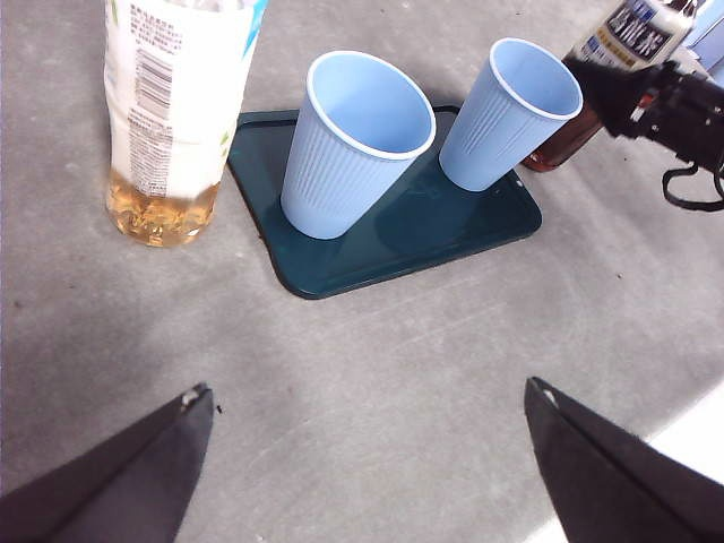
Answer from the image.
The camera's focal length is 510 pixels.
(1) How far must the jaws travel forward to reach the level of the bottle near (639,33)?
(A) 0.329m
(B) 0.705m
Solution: (A)
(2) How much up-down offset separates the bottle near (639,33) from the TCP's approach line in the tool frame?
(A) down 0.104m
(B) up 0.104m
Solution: (B)
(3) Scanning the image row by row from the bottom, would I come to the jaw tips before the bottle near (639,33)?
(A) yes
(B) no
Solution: (A)
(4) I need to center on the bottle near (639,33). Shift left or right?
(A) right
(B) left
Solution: (A)
